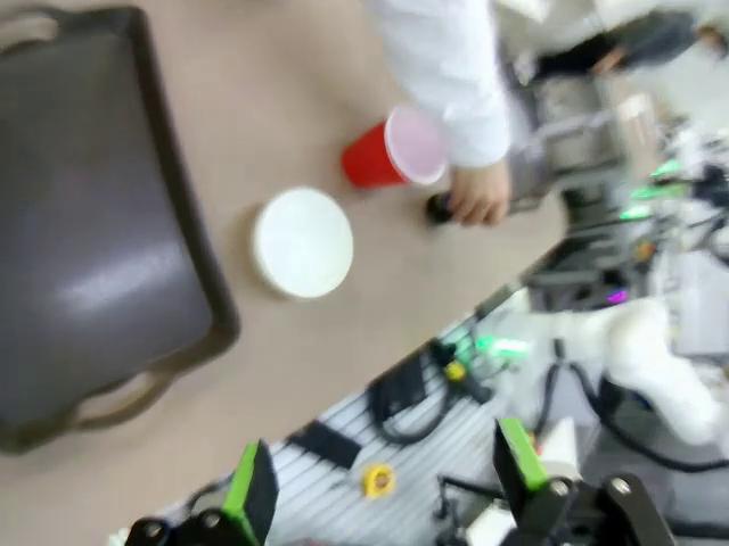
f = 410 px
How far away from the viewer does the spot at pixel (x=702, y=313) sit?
2.41 metres

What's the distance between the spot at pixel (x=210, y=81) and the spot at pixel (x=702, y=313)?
3.46 metres

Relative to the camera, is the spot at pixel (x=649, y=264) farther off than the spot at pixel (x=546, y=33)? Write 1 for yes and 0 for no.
0

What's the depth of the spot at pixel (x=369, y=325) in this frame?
0.53 metres

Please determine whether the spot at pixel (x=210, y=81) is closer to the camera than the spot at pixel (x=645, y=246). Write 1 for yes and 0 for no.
1

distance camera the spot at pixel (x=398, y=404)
0.73 metres

